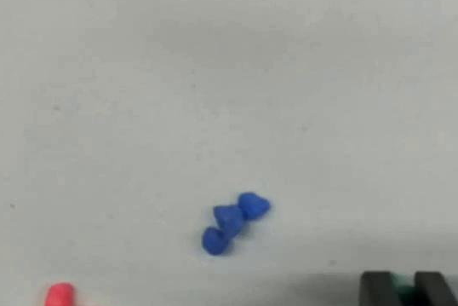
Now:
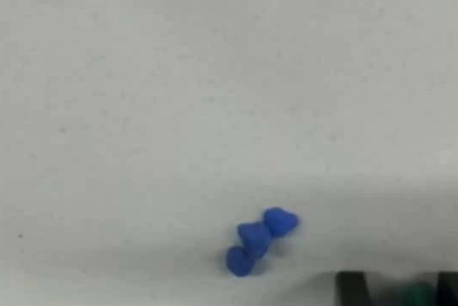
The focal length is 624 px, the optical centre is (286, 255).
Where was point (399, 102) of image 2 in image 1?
[366, 99]
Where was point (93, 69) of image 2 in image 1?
[86, 53]
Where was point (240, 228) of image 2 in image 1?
[216, 209]
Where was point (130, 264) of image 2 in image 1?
[112, 239]
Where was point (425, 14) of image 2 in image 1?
[391, 18]
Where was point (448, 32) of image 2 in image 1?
[412, 36]
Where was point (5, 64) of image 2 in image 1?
[7, 44]
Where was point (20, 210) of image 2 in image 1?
[13, 181]
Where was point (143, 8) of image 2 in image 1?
out of view
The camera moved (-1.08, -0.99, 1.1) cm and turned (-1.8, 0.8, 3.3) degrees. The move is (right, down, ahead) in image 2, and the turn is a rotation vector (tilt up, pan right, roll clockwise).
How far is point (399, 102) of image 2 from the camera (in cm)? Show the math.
Same point in image 1: (366, 99)
Lens distortion: small
Without the rotation = (366, 99) rotated by (1.8, -0.8, -3.3) degrees = (348, 74)
Shift in x = 348 - 399 = -51 px
Pixels from centre = 348 - 286 = 62 px
Depth = (focal length * move right - pixels from centre * move ahead) / shift = (624 * (-1.08) - 62 * 1.1) / (-51) = (-673.92 - 68.2) / (-51) = -742.12 / (-51) = 14.6 cm
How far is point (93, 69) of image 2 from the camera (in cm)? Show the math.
Same point in image 1: (86, 53)
Lens distortion: small
Without the rotation = (86, 53) rotated by (1.8, -0.8, -3.3) degrees = (62, 42)
Shift in x = 62 - 93 = -31 px
Pixels from centre = 62 - 286 = -224 px
Depth = (focal length * move right - pixels from centre * move ahead) / shift = (624 * (-1.08) - (-224) * 1.1) / (-31) = (-673.92 - (-246.4)) / (-31) = -427.52 / (-31) = 13.8 cm
